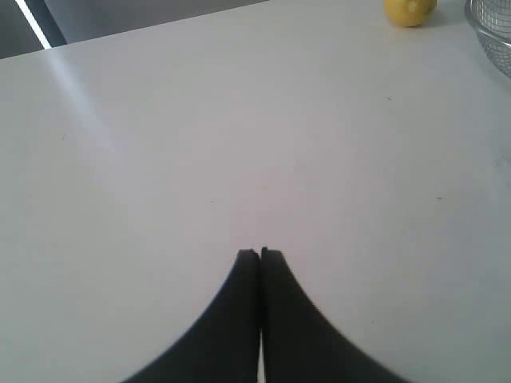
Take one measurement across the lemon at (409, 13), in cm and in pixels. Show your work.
Actual size ≈ 5.3 cm
Edge pixels: (386, 13), (431, 13)
Size in pixels = 431 - 386 = 45 px
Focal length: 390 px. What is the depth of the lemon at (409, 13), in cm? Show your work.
Depth = focal length * actual size / size in pixels = 390 * 5.3 / 45 = 45.9 cm
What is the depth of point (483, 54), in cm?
41.5
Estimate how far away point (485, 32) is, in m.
0.32
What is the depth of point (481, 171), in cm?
29.0
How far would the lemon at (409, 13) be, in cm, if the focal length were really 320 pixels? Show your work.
Depth = focal length * actual size / size in pixels = 320 * 5.3 / 45 = 37.7 cm
